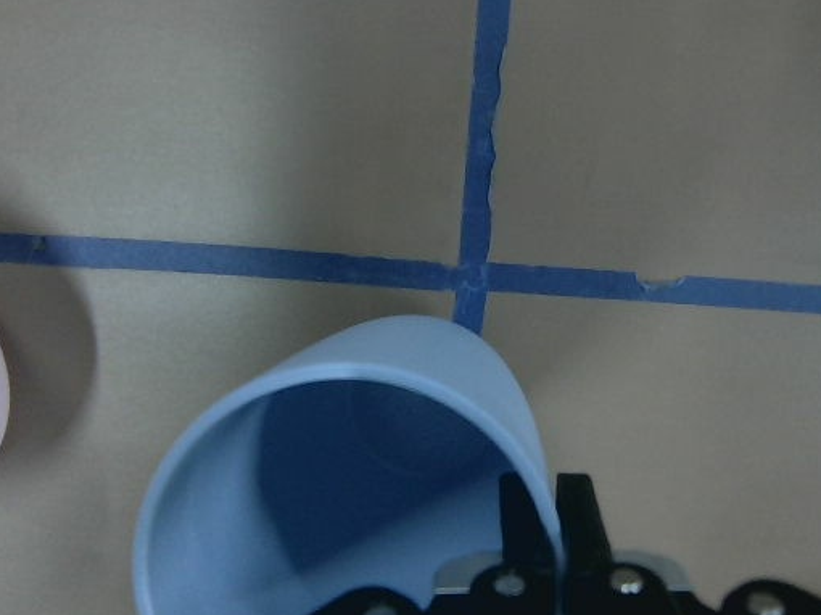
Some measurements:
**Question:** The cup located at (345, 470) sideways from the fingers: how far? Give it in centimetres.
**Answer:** 5.5 left

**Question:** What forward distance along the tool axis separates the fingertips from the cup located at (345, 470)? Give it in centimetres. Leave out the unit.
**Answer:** 6.2

